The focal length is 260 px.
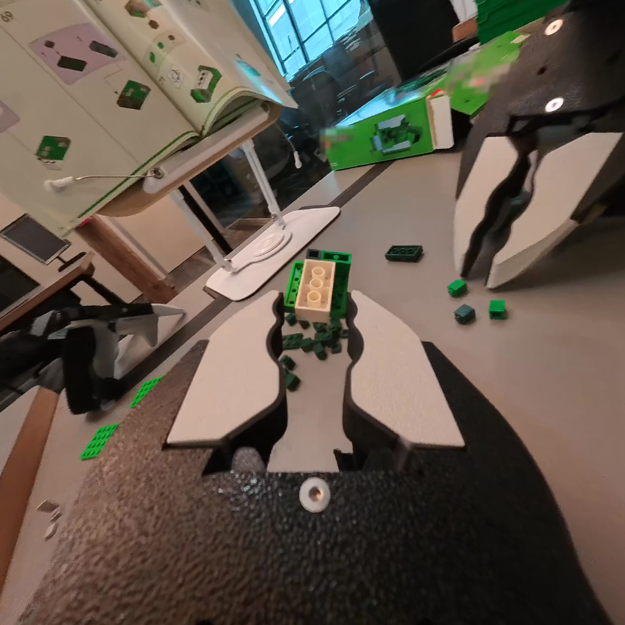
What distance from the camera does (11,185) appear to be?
0.236 metres

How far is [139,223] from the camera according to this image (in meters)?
3.136

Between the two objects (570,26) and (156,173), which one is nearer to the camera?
(570,26)

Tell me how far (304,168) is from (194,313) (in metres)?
3.324

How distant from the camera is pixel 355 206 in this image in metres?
0.408

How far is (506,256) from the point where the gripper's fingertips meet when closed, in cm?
12.8

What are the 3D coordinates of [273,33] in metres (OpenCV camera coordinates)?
(-0.682, -4.887, 4.597)

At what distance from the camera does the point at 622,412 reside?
0.369 feet

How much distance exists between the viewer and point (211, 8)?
0.343 metres

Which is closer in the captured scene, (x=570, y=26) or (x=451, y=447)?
(x=451, y=447)

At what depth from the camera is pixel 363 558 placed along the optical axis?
4.2cm

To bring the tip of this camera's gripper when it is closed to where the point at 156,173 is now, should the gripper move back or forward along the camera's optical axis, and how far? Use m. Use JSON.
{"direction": "forward", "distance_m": 0.142}

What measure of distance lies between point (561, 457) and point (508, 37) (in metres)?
0.600

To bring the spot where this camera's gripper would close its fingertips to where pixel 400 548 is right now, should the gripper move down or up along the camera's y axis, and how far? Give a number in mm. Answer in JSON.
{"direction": "down", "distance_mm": 48}

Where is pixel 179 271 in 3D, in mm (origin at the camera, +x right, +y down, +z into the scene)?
(-1679, -512, 3311)

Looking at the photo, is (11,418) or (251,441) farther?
(11,418)

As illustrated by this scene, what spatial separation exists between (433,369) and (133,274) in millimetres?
2509

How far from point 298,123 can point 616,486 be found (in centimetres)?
401.6

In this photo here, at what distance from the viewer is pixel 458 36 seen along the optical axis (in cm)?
71.6

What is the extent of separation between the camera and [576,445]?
0.112 metres

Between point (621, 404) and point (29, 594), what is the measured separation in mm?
373

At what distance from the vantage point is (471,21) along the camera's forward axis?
2.190 feet

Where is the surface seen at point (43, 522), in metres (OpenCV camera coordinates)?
(-0.234, 0.182, 0.228)

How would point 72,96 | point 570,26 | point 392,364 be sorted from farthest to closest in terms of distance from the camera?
point 72,96
point 570,26
point 392,364

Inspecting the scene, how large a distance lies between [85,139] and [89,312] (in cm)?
18.4

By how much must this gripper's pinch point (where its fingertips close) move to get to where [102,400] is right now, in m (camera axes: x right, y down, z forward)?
(-0.250, 0.114, 0.168)

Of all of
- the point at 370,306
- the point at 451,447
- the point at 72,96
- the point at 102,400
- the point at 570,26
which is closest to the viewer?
the point at 451,447
